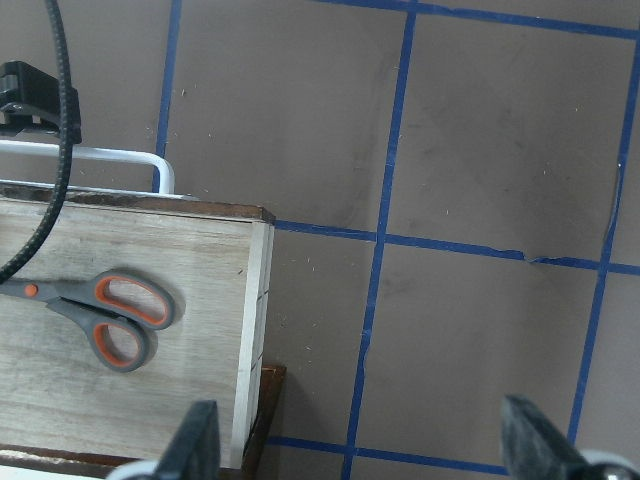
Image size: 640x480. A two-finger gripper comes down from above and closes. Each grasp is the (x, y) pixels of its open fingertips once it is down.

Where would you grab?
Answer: [[91, 361], [147, 267]]

